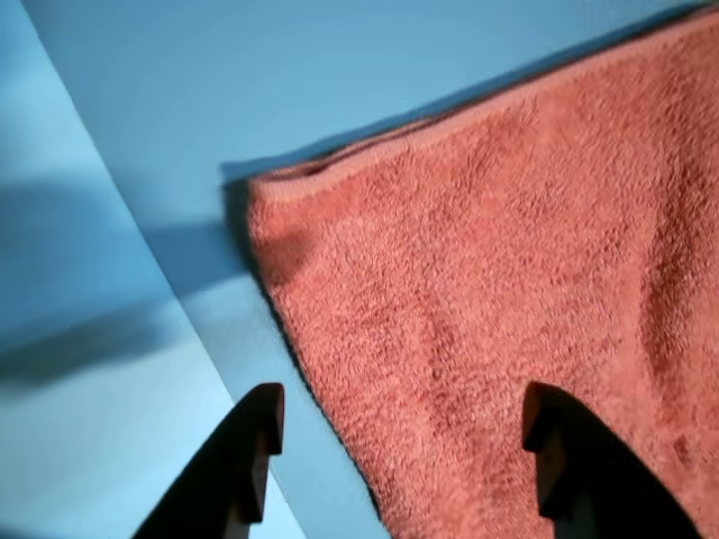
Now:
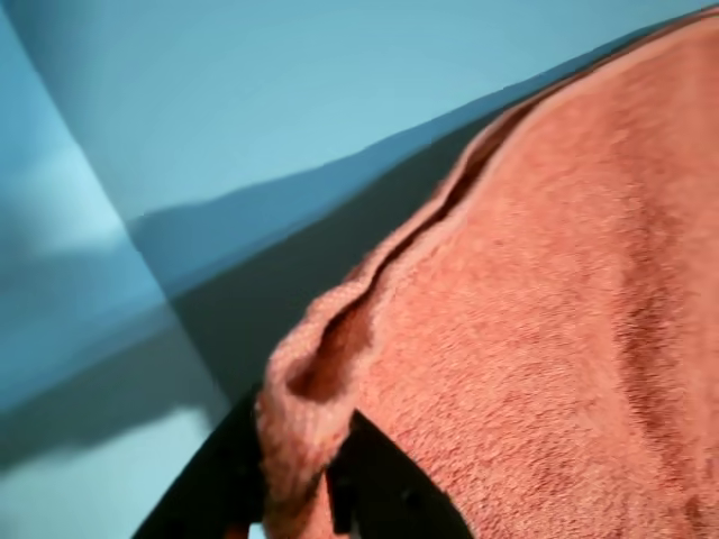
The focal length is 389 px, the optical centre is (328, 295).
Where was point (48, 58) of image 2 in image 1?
out of view
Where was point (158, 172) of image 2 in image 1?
[104, 41]
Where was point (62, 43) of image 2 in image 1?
out of view
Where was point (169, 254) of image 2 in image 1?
[112, 134]
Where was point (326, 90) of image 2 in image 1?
out of view
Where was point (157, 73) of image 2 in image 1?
out of view
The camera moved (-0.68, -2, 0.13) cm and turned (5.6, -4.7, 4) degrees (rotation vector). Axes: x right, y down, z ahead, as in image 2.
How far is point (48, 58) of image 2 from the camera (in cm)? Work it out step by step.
In image 1: out of view, so can't triangulate
Depth ≈ 12.2 cm
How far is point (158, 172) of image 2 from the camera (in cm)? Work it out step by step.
In image 1: (104, 41)
Lens distortion: small
With the camera's turn undone = (104, 41) rotated by (-5.6, 4.7, -4) degrees = (141, 115)
Disparity in y = 115 - 172 = -57 px
Pixels from centre = 115 - 295 = -180 px
Depth = (focal length * move down - pixels from centre * move ahead) / disparity = (389 * (-2) - (-180) * 0.13) / (-57) = (-778 - (-23.4)) / (-57) = -754.6 / (-57) = 13.2 cm
